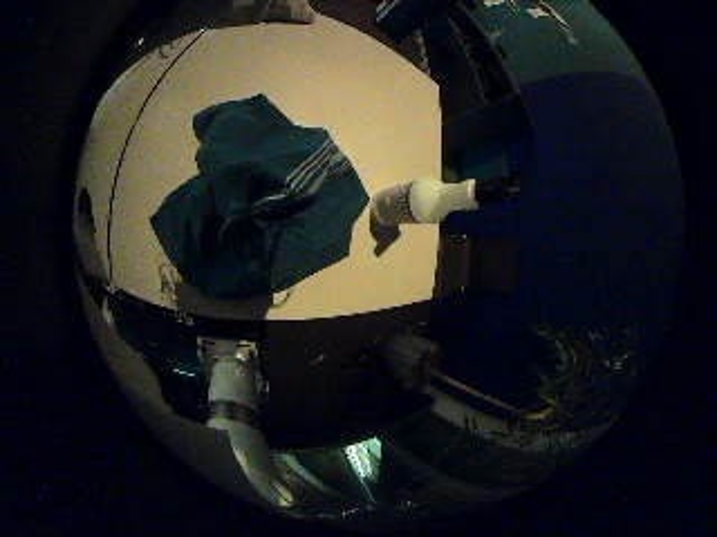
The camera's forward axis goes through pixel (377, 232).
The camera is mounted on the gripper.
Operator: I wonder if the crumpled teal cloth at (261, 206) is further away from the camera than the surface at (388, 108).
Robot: No.
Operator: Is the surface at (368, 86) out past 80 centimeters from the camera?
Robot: No.
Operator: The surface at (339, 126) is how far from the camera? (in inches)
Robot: Around 12.7 inches.
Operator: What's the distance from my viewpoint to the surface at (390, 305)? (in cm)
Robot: 38.5 centimeters.
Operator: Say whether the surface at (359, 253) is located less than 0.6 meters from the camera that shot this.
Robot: Yes.
